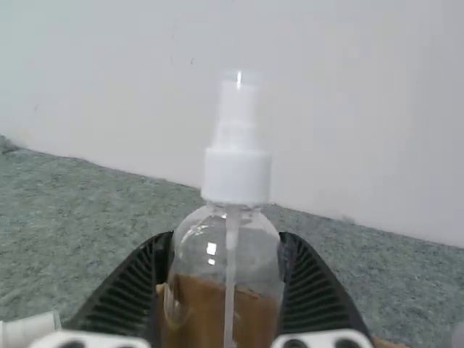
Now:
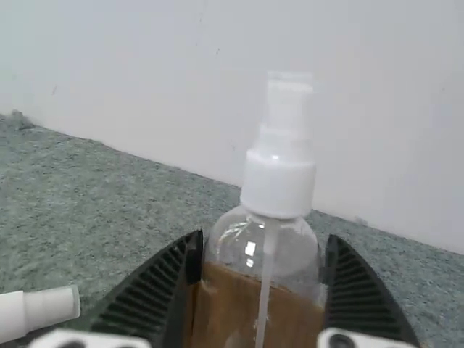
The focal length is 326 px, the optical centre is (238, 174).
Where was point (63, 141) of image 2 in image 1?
[47, 162]
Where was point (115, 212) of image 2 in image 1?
[100, 231]
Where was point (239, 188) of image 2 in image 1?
hidden
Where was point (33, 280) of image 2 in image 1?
[16, 307]
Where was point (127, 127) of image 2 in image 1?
[110, 142]
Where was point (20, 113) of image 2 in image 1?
[3, 136]
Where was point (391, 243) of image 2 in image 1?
[379, 239]
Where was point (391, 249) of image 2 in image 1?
[379, 246]
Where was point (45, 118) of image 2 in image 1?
[28, 140]
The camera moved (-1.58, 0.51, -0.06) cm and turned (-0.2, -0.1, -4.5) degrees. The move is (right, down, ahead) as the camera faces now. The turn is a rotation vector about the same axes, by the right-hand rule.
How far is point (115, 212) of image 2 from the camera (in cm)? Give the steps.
Match in image 1: (100, 231)
Lens distortion: small
With the camera's turn undone = (100, 231) rotated by (0.2, 0.1, 4.5) degrees = (97, 219)
Parallax in x = 97 - 115 = -18 px
Pixels from centre = 97 - 238 = -141 px
Depth = (focal length * move right - pixels from centre * move ahead) / parallax = (326 * (-1.58) - (-141) * (-0.06)) / (-18) = (-515.08 - 8.46) / (-18) = -523.54 / (-18) = 29.1 cm
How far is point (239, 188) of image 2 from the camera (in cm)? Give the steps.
Match in image 1: hidden, so can't triangulate
Depth ~ 35.1 cm
